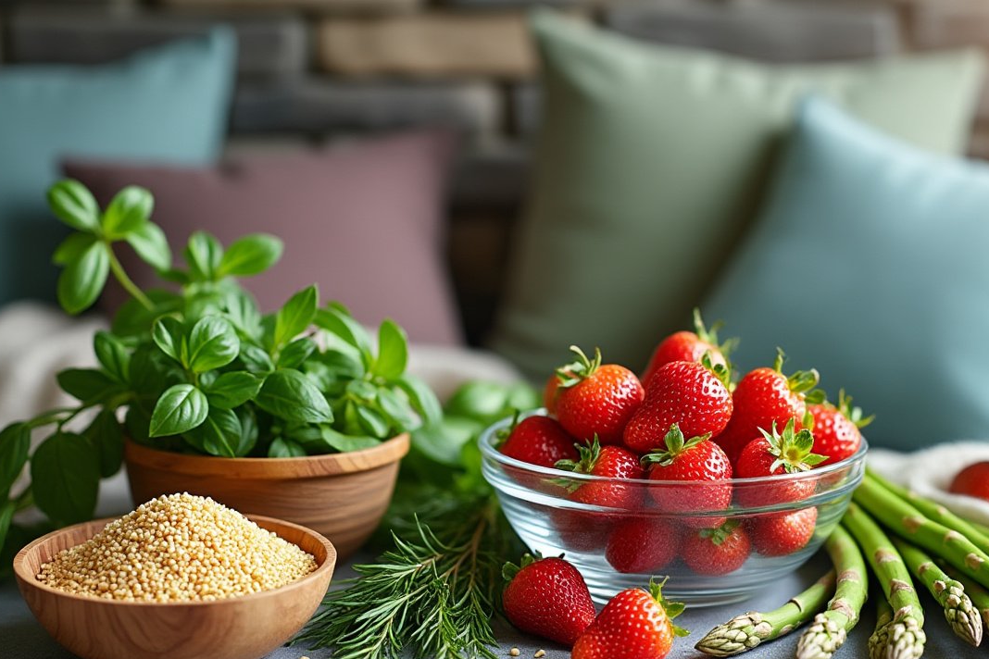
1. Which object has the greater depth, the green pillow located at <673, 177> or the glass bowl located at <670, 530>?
the green pillow
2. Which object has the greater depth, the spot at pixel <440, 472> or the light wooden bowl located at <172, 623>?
the spot at pixel <440, 472>
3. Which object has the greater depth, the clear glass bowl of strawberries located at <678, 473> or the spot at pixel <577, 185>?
the spot at pixel <577, 185>
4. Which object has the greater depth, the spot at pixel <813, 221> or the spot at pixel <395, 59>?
the spot at pixel <395, 59>
